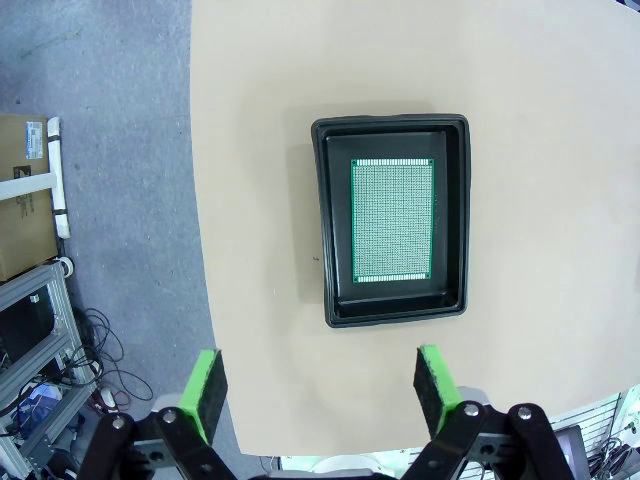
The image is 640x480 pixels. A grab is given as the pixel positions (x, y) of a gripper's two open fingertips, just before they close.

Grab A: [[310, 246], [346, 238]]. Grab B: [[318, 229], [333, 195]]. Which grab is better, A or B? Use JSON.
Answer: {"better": "A", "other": "too_narrow"}

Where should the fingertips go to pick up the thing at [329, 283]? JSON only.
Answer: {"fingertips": [[306, 213], [344, 211]]}

